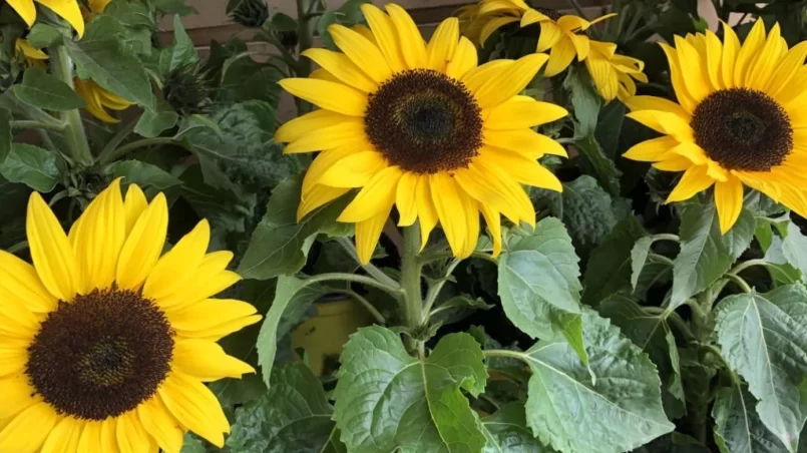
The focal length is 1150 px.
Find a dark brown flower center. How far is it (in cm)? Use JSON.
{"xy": [100, 354], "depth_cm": 51.1}
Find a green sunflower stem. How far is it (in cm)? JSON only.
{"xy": [412, 286], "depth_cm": 61.2}
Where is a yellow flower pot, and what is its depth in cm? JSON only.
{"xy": [329, 332], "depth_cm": 72.1}
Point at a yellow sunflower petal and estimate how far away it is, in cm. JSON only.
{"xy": [100, 240], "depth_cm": 51.4}
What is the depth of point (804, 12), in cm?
74.3
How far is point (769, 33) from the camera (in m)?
0.63
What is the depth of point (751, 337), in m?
0.63
